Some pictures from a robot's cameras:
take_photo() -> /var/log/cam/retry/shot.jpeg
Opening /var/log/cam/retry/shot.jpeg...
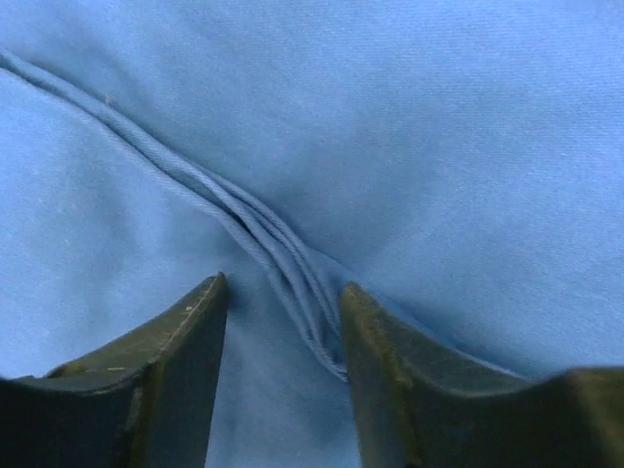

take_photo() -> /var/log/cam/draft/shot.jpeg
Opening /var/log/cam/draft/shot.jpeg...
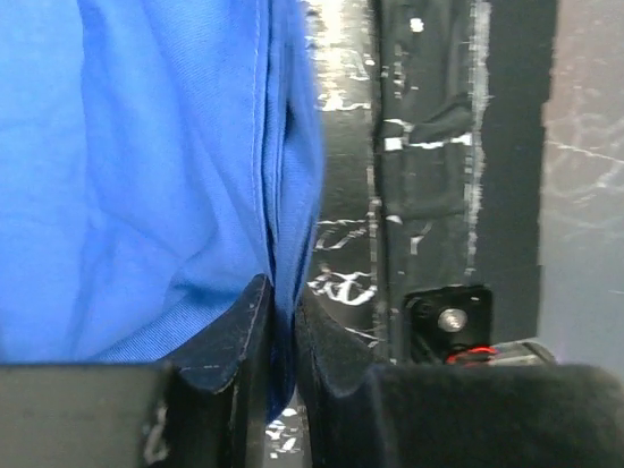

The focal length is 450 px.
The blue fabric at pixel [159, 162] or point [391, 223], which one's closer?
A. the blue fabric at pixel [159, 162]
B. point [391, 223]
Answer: A. the blue fabric at pixel [159, 162]
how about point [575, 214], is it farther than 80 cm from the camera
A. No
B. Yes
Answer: A. No
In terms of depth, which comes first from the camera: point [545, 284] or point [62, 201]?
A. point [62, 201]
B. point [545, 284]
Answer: A. point [62, 201]
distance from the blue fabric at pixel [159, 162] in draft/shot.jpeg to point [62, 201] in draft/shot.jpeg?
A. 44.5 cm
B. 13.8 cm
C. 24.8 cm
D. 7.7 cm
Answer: D. 7.7 cm
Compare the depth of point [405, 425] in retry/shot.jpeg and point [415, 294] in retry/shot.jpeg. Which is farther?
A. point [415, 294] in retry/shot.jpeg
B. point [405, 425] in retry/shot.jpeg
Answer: A. point [415, 294] in retry/shot.jpeg
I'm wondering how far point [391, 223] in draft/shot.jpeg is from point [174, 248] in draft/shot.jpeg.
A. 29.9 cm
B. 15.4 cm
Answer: B. 15.4 cm
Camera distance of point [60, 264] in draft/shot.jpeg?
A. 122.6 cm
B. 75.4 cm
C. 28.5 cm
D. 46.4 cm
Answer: C. 28.5 cm
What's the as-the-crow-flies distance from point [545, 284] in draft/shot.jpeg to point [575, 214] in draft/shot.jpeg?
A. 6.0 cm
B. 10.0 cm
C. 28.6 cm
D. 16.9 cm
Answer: A. 6.0 cm
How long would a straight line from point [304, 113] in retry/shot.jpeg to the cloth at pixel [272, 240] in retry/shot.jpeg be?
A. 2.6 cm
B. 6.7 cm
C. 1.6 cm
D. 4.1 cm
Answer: D. 4.1 cm
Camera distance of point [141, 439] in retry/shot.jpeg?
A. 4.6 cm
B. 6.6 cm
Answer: B. 6.6 cm
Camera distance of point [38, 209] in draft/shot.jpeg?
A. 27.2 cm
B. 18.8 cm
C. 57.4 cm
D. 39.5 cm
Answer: A. 27.2 cm
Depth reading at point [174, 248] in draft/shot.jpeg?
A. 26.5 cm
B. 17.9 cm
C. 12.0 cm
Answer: A. 26.5 cm
